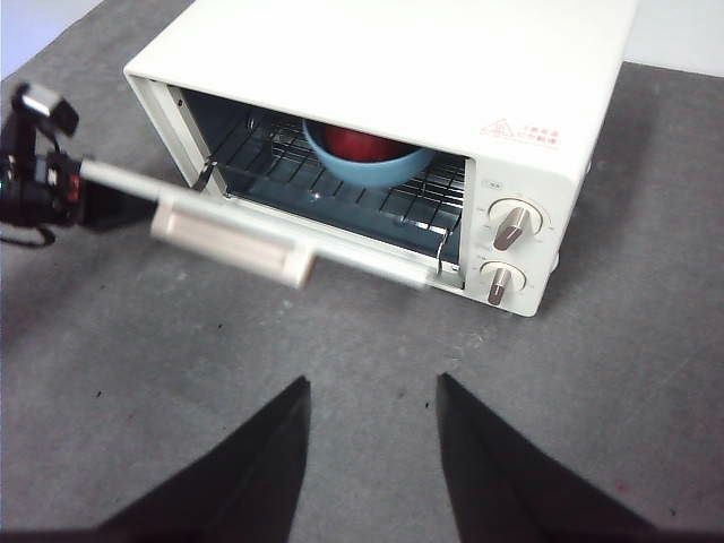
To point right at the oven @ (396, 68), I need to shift 1.8 cm to the right and 7.4 cm up.
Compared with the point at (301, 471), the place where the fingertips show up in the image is higher.
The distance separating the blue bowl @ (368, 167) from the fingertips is 31.3 cm.
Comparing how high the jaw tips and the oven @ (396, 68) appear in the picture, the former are lower.
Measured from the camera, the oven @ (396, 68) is 37.5 cm away.
